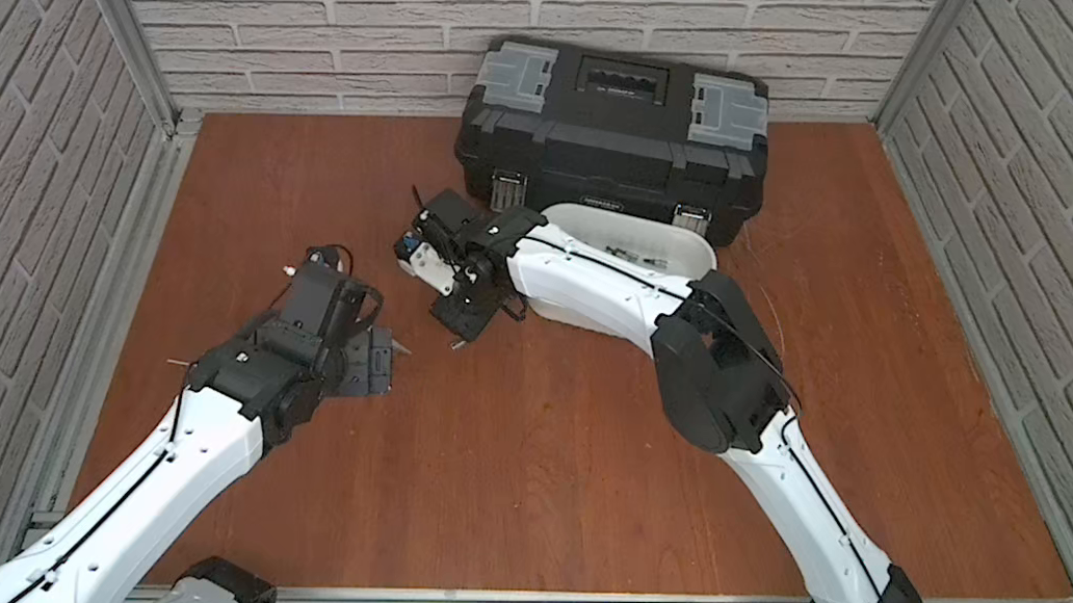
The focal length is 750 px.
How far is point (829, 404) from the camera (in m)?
0.924
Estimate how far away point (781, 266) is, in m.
1.057
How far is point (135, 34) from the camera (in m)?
1.115
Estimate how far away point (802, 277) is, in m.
1.042
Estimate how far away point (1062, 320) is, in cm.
88.5
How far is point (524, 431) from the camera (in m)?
0.905
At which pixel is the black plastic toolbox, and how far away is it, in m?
(545, 124), 0.978 m
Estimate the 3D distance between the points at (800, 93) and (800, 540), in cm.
77.7
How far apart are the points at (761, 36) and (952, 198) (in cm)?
36.1
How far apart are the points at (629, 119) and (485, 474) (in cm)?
47.6
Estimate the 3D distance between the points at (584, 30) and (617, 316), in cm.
60.7
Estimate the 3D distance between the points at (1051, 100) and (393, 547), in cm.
92.3
